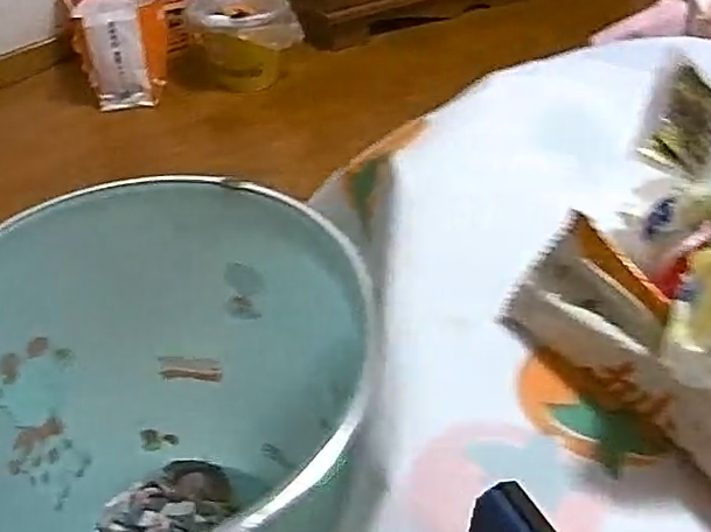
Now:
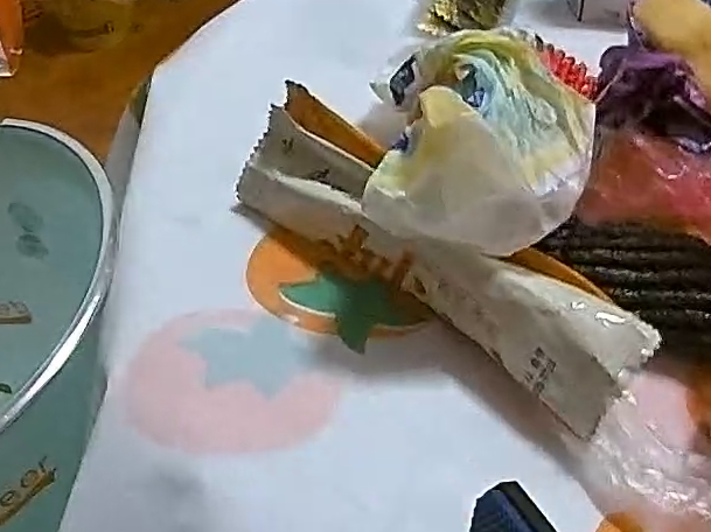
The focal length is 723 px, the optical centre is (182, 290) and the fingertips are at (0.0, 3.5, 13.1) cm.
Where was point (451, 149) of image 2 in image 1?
out of view
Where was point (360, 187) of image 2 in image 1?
[639, 327]
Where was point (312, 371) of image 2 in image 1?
[578, 492]
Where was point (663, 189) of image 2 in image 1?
out of view
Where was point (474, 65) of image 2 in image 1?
out of view
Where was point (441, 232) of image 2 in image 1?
out of view
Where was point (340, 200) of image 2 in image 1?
[613, 333]
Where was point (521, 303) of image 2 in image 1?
out of view
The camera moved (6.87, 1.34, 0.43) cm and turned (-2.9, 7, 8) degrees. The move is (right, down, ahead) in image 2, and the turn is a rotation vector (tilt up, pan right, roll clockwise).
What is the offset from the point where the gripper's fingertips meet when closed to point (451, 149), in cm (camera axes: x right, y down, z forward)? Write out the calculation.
Same point in image 1: out of view, so can't triangulate
Depth ≈ 16.9 cm
Right of the camera ≈ 6.7 cm
Down from the camera ≈ -3.5 cm
Offset = (right, down, depth) - fingertips = (6.7, -3.5, 16.9) - (0.0, 3.5, 13.1) = (6.7, -7.0, 3.8) cm
Would the fingertips close on that exact spot? no
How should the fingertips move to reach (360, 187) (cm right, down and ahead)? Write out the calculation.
Same point in image 1: (639, 327)
Lens distortion: too large to triangulate
Depth ≈ 22.7 cm
Right of the camera = (x - centre x) × depth / focal length = (360 - 182) × 22.7 / 723 = 5.6 cm
Down from the camera = (y - centre y) × depth / focal length = (187 - 290) × 22.7 / 723 = -3.2 cm
Offset = (right, down, depth) - fingertips = (5.6, -3.2, 22.7) - (0.0, 3.5, 13.1) = (5.6, -6.7, 9.6) cm
Would the fingertips close on that exact spot? no
